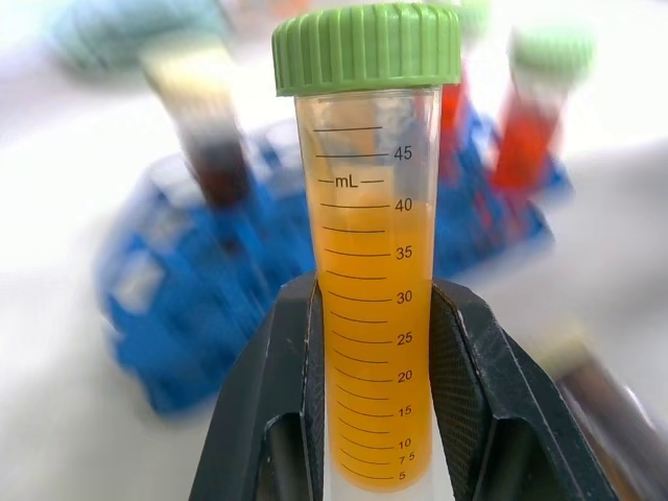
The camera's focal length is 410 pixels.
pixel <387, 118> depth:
7.0 cm.
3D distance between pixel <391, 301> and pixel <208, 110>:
12.8 cm.
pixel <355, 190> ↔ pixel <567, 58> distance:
14.0 cm.
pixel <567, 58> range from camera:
16.3 cm.
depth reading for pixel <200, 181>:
19.7 cm.
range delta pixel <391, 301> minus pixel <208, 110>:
-8.8 cm.
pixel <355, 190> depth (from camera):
7.6 cm.
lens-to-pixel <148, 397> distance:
18.4 cm.
